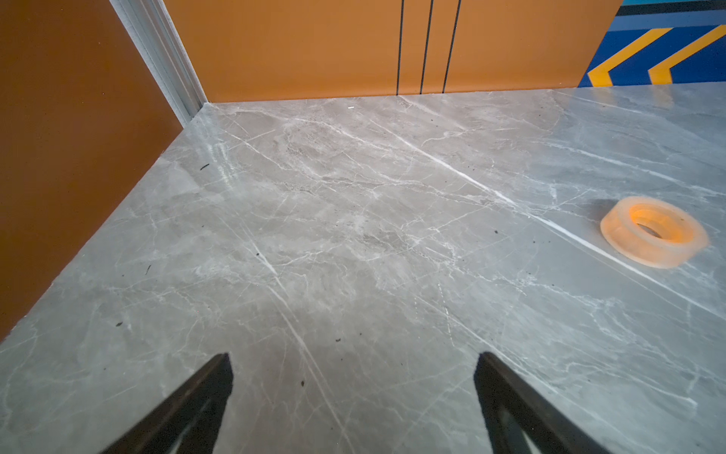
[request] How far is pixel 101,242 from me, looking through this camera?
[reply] Around 9.2 in
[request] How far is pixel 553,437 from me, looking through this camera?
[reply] Around 2.4 in
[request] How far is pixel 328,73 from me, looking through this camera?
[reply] Around 15.3 in
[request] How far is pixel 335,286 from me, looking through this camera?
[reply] Around 7.5 in
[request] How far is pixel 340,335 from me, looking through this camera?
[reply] Around 6.6 in
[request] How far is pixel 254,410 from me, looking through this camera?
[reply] Around 5.7 in
